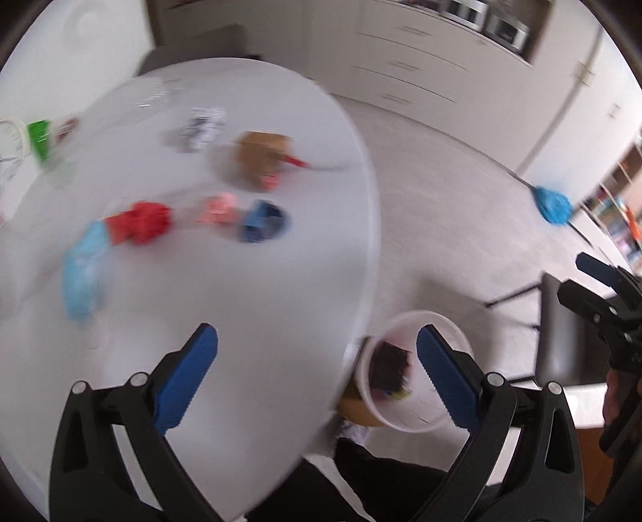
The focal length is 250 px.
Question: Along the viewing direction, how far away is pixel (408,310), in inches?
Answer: 40

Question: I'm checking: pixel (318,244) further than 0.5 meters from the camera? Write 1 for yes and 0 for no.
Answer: 0

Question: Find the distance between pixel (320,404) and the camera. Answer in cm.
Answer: 20

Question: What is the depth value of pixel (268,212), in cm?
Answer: 25

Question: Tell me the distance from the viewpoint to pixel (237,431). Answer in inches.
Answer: 7

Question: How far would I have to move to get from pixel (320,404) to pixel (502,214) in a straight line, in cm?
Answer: 176

